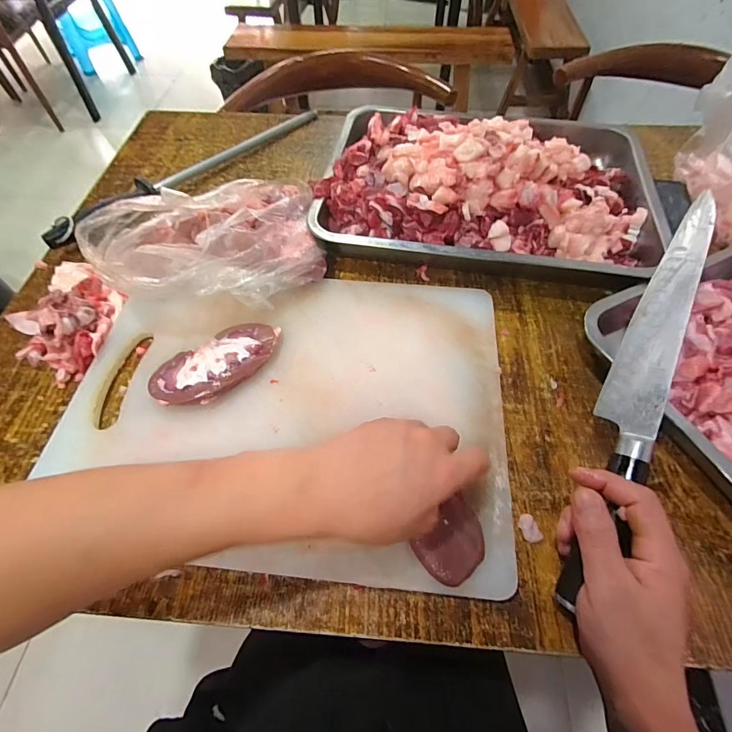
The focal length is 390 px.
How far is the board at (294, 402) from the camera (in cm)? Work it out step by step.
Edges: (30, 472), (512, 524)
Actual size across the line of sight ~ 43.8 cm
Size in the image = sqrt((512 - 30)**2 + (524 - 472)**2) = 485 px
Distance = focal length * actual size / size in the image = 390 * 43.8 / 485 = 35.2 cm
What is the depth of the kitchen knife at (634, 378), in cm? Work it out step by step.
Edges: (679, 226), (573, 615)
Actual size across the line of sight ~ 29.8 cm
Size in the image = sqrt((679 - 573)**2 + (615 - 226)**2) = 403 px
Distance = focal length * actual size / size in the image = 390 * 29.8 / 403 = 28.8 cm
